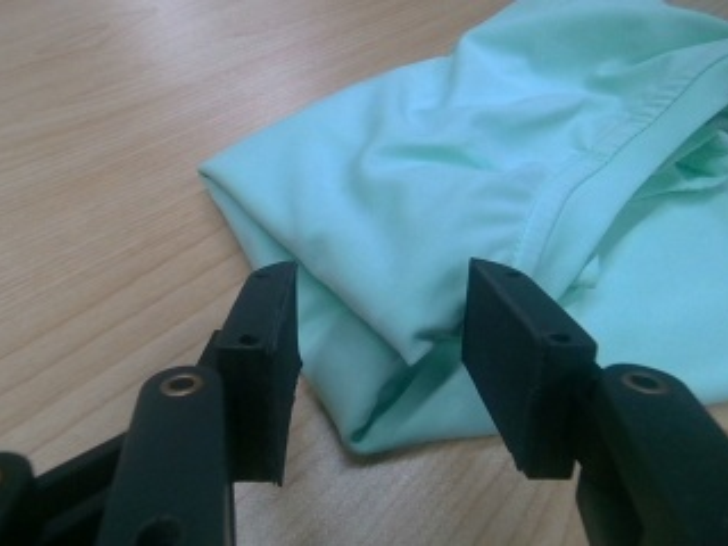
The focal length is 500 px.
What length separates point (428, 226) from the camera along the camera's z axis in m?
0.104

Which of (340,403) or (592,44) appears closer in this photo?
(340,403)

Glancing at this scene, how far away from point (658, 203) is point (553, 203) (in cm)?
7.1

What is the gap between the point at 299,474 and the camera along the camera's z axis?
0.113m

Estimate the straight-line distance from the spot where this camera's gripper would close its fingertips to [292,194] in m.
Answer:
0.039

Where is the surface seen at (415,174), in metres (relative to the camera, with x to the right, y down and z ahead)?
(0.012, -0.024, 0.120)

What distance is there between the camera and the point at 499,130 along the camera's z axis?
5.79 inches

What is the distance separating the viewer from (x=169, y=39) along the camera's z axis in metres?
0.224

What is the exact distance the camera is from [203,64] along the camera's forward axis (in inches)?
8.37

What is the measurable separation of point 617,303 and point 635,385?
7.9cm

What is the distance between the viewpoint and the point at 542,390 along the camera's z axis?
7.3cm

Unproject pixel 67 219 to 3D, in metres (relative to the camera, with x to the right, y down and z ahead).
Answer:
(-0.098, -0.018, 0.157)

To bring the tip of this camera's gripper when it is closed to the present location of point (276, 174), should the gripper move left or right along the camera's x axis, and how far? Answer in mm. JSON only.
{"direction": "left", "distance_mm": 27}

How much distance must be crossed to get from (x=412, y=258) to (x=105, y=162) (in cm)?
13.3

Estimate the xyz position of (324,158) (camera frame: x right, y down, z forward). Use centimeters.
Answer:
(-1.1, -3.2, 13.9)

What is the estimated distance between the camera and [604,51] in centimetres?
17.3

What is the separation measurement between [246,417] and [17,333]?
9.9cm

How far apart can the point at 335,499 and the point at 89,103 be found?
18.0 cm

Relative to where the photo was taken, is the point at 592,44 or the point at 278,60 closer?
the point at 592,44

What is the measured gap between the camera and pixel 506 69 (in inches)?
6.98

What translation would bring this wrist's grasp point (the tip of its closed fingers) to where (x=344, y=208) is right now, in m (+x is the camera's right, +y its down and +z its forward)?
(-0.007, -0.023, 0.005)

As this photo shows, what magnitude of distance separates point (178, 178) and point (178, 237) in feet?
0.090

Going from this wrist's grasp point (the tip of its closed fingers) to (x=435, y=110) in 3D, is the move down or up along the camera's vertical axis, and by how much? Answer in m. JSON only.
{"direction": "up", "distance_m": 0.059}

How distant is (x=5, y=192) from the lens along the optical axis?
6.44 inches

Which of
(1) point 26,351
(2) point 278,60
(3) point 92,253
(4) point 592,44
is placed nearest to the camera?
(1) point 26,351

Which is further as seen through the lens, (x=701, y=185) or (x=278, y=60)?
(x=278, y=60)

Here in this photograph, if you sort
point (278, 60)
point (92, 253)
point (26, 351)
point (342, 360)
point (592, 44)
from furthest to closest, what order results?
point (278, 60) > point (592, 44) > point (92, 253) > point (26, 351) > point (342, 360)
